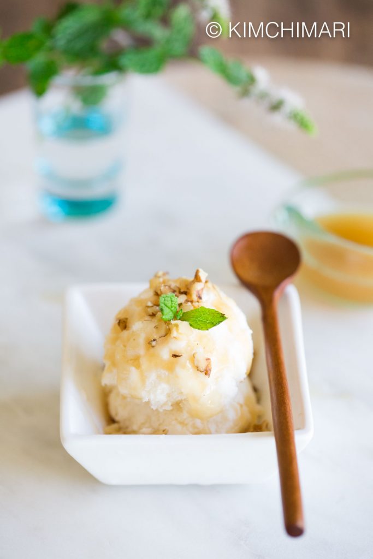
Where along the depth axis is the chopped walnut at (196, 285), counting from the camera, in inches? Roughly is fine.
17 inches
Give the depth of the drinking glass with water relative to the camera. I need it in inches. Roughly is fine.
23 inches
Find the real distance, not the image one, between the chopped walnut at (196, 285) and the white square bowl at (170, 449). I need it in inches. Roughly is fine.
3 inches
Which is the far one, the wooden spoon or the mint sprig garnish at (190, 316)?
the wooden spoon
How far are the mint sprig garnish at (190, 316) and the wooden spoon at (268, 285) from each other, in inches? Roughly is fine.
3 inches
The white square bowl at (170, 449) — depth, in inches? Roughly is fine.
15 inches
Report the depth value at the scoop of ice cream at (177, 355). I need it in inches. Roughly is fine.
16 inches
